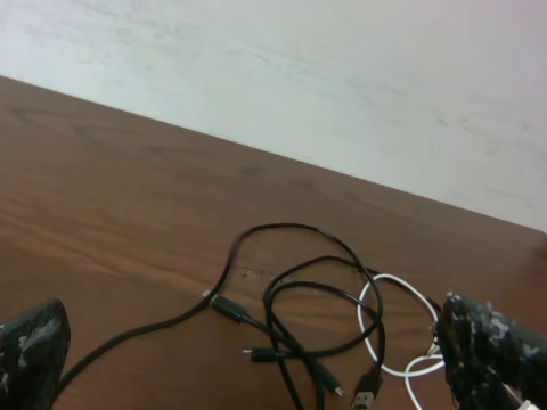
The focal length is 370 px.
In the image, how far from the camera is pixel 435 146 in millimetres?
622

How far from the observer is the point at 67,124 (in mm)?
486

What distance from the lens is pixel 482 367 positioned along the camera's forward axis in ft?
0.278

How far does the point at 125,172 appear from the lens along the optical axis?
1.436 ft

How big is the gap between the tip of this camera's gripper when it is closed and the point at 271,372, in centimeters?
20.6

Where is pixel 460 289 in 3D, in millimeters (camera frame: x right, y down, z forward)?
(223, 102, 460)

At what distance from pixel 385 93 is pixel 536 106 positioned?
23.2 centimetres

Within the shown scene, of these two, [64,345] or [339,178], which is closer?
[64,345]

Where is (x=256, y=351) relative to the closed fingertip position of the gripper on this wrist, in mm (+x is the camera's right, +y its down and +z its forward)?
(-6, 78, 190)

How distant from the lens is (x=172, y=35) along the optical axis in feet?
1.709

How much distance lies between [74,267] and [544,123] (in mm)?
688

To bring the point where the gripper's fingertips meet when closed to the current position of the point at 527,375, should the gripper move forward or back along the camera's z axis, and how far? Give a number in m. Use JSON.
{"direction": "back", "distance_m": 0.024}

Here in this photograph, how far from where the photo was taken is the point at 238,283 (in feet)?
1.137

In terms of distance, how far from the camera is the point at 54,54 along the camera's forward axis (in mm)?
529

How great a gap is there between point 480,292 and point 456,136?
26.4 centimetres

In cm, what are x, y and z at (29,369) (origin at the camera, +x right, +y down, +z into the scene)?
(-5.2, 3.5, 7.5)

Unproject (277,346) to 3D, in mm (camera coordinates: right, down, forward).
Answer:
(3, 113, 297)

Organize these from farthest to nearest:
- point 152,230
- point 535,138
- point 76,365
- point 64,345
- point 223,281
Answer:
point 535,138 → point 152,230 → point 223,281 → point 76,365 → point 64,345

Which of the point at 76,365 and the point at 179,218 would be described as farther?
the point at 179,218

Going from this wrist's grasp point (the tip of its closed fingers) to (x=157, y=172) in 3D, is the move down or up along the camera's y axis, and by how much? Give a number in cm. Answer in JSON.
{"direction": "up", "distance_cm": 7.6}

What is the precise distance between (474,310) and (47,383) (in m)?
0.099

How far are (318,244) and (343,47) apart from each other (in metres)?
0.293

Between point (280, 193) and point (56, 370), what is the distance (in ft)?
1.443

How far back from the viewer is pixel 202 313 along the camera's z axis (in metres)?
0.302

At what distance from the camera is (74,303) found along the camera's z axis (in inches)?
10.63

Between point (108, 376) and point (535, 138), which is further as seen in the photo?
point (535, 138)

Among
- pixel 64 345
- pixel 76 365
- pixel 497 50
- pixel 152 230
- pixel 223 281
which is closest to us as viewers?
pixel 64 345
